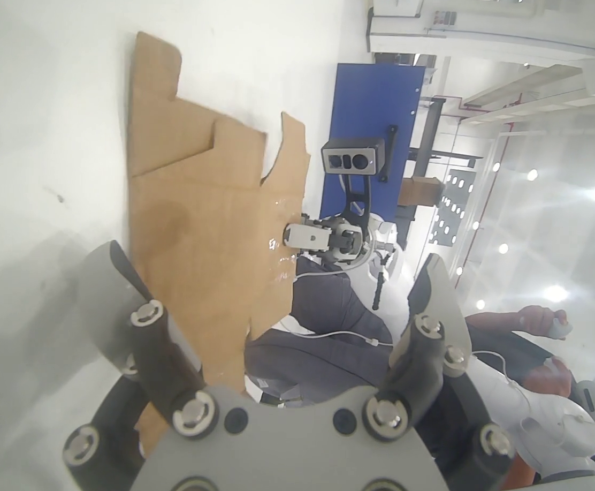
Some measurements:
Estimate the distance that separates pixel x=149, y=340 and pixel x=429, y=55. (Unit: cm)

About 823.2cm.

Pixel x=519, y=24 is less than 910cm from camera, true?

yep

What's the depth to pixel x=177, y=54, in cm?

Its depth is about 12.2cm.

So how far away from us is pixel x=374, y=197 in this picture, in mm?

That's 687mm.

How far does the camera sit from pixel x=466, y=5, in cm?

Its depth is about 466.0cm.

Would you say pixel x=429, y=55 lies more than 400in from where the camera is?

nope

